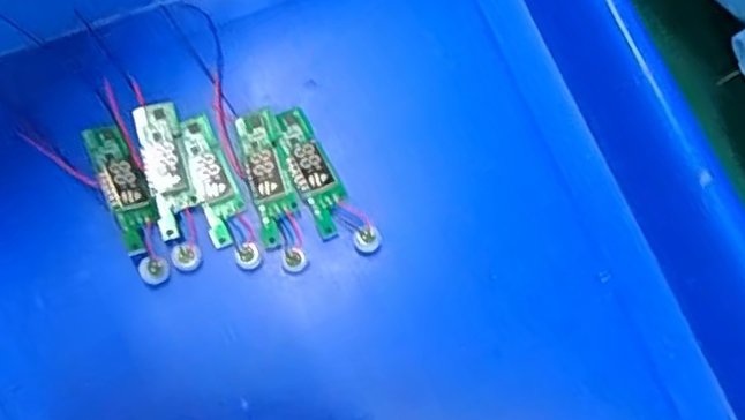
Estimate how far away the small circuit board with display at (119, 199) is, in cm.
22.6
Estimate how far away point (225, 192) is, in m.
0.227
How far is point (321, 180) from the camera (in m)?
0.229
